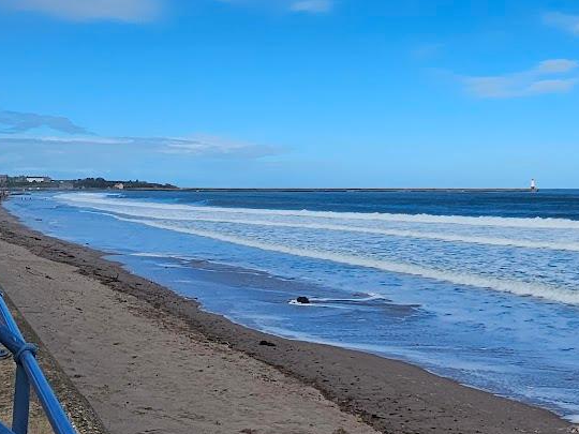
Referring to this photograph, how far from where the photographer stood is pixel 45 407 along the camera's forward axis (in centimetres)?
272

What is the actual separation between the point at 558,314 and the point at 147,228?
3342 cm

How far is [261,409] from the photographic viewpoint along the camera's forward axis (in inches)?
332

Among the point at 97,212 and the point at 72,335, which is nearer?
the point at 72,335

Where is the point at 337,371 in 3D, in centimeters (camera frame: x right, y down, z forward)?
(70, 204, 1095)

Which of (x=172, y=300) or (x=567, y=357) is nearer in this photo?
(x=567, y=357)

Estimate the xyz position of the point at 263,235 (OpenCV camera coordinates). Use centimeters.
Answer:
(-107, 81, 3965)

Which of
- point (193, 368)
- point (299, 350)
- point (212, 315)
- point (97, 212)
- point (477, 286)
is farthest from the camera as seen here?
point (97, 212)

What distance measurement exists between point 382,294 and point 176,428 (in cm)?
1167

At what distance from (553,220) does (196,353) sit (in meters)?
45.2

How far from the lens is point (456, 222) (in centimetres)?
5044

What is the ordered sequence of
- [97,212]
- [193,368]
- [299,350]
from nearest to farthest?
[193,368], [299,350], [97,212]

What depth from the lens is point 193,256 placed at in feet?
95.2

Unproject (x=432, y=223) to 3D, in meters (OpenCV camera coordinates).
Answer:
(9.10, 0.39, 49.55)

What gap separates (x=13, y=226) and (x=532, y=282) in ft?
98.3

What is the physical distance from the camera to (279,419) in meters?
8.09

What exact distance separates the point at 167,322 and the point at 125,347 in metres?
2.76

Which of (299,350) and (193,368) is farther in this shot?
(299,350)

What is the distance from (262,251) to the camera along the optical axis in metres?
30.8

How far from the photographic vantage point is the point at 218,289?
20.0m

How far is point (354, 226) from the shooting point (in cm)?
4647

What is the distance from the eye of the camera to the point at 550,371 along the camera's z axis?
10.8m

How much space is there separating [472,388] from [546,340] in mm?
3448
